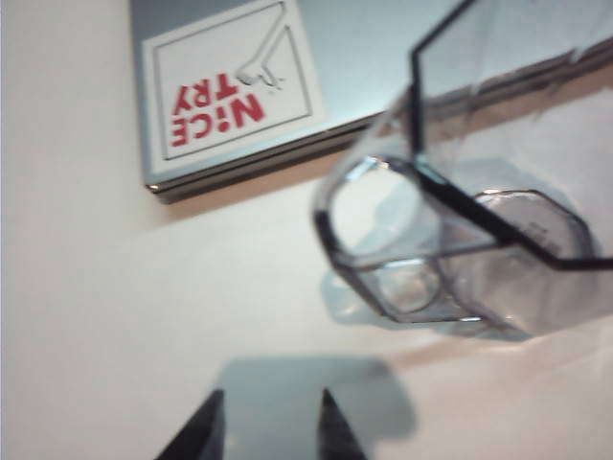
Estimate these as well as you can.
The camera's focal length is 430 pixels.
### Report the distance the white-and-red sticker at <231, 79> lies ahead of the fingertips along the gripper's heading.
0.168 meters more.

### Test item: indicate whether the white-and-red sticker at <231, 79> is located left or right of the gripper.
Left, as far as I can tell.

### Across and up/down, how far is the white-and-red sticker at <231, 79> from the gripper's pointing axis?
Go 0.035 meters left and 0.039 meters up.

